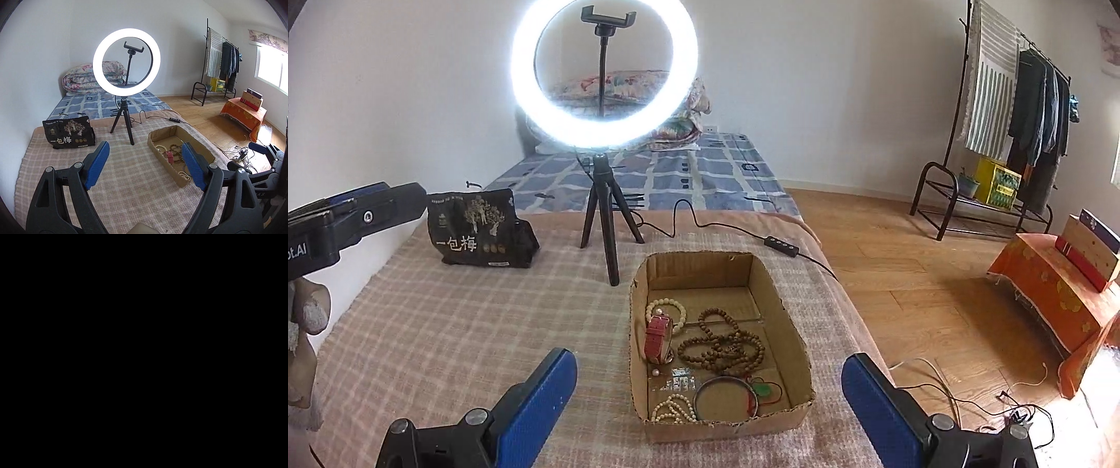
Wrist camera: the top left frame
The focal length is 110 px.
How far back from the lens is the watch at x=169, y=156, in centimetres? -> Approximately 35.9 centimetres.
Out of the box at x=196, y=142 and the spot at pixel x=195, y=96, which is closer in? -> Closer: the box at x=196, y=142
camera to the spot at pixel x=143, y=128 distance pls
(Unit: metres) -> That's 0.601 metres.
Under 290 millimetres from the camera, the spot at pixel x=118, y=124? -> No
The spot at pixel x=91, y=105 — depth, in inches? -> Close to 32.9 inches.
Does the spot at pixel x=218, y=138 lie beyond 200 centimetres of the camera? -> No
